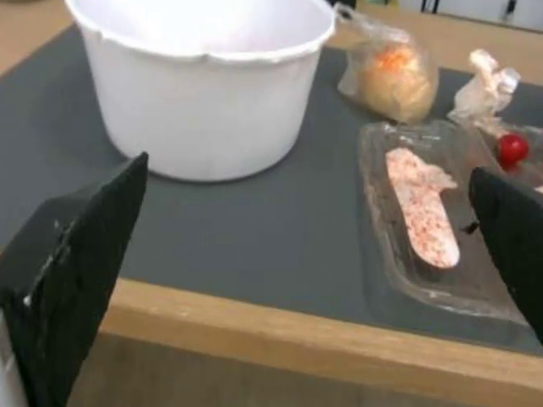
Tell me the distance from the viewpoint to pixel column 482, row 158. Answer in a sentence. Relative to the camera, pixel column 482, row 158 sits at a depth of 15 in.
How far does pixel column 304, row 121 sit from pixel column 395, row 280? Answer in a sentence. The estimated distance from pixel column 304, row 121 to pixel column 395, row 280 is 8 in.
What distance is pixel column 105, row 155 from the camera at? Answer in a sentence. The photo places pixel column 105, row 155 at a depth of 13 in.
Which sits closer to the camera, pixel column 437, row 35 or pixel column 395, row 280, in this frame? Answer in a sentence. Of pixel column 437, row 35 and pixel column 395, row 280, the camera is closer to pixel column 395, row 280.
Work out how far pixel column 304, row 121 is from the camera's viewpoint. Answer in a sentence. The photo places pixel column 304, row 121 at a depth of 16 in.
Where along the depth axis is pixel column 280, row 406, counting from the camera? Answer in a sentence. Pixel column 280, row 406 appears at a camera distance of 40 in.
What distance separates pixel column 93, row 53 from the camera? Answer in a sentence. Along the camera's viewing axis, pixel column 93, row 53 is 11 in out.
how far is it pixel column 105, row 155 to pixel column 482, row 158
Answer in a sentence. Pixel column 105, row 155 and pixel column 482, row 158 are 14 in apart.
